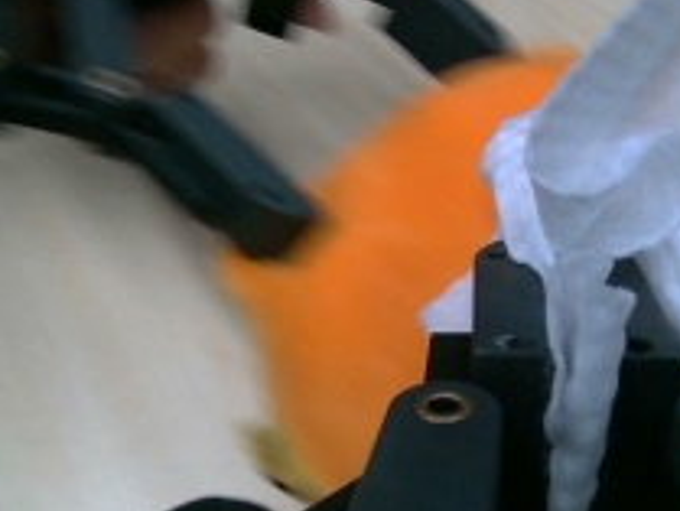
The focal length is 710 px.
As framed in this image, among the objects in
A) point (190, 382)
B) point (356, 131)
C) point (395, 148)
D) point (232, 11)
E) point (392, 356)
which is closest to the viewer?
point (392, 356)

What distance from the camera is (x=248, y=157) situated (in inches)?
5.81

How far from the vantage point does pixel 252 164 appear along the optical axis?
14.7 centimetres

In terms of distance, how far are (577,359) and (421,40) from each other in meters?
0.136

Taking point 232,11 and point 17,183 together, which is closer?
point 17,183

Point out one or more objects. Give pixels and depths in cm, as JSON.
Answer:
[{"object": "wipe", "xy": [675, 96], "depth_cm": 9.0}, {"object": "blurred toy", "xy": [346, 291], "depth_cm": 12.5}]

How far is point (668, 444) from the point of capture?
0.223 feet

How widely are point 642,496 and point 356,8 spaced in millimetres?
300

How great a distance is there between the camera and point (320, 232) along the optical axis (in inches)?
5.78

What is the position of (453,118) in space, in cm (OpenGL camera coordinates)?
(2.3, 2.8, -14.1)

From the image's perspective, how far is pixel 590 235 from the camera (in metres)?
0.089

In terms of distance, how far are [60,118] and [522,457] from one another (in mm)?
121

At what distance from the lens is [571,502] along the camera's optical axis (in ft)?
0.247

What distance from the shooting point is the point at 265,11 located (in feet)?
0.718

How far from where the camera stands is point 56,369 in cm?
23.3

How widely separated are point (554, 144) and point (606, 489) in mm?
45

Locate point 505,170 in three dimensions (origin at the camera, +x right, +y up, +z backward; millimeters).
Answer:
(26, 13, -108)
